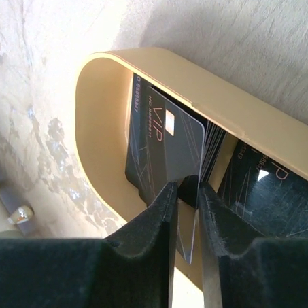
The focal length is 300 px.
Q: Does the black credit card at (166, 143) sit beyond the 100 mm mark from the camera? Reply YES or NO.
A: YES
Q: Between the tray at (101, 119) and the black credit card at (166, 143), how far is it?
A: 60 mm
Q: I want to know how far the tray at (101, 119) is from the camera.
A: 199 mm
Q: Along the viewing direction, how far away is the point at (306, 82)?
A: 123 mm
